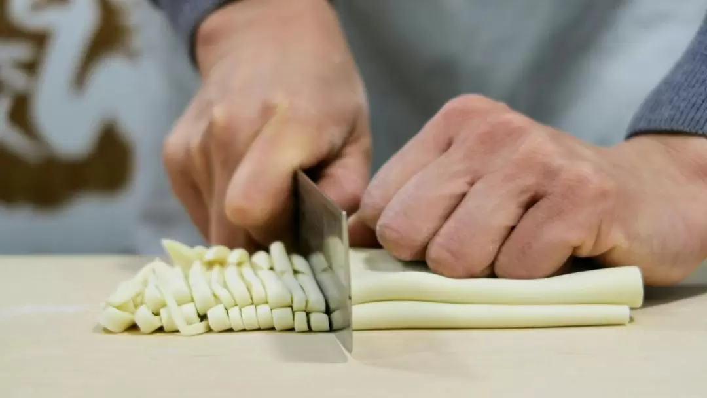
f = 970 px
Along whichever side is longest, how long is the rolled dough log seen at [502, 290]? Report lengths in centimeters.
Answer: approx. 10.4 cm
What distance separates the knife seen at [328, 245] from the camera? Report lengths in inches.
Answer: approx. 13.7 in
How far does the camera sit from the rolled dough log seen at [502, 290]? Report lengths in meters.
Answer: approx. 0.348 m
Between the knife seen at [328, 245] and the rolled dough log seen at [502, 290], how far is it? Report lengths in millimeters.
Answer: approx. 64 mm
